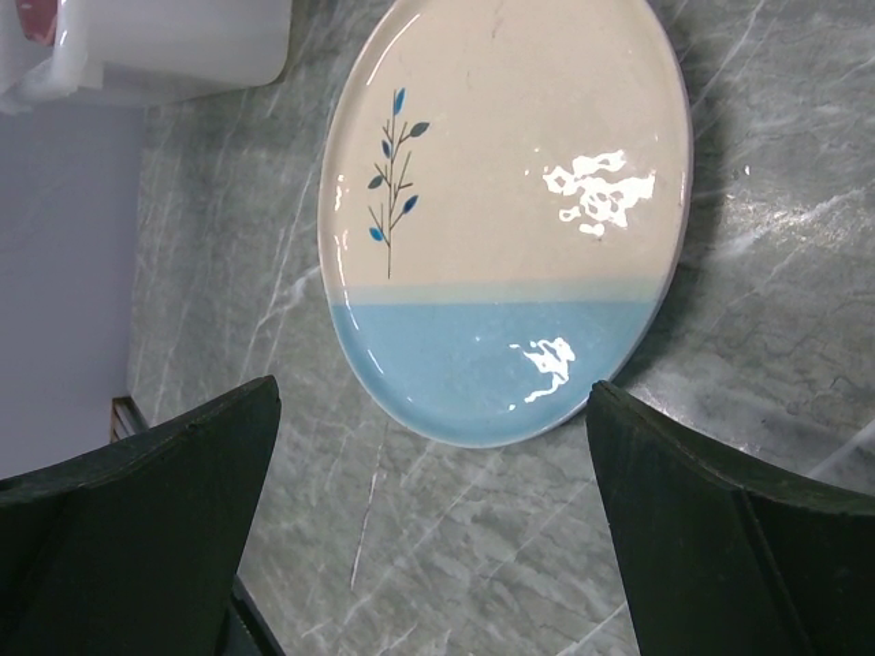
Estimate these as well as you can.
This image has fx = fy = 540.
> Should you shift left or right to be lined up with the plastic bin near (119, 51)?
left
> How far off are the gripper fingertips from the plate near (506, 190)? Give it in cm.
11.1 centimetres
> 30 centimetres forward along the gripper axis — would that still leave it short of the plastic bin near (119, 51)? (Y/N)
N
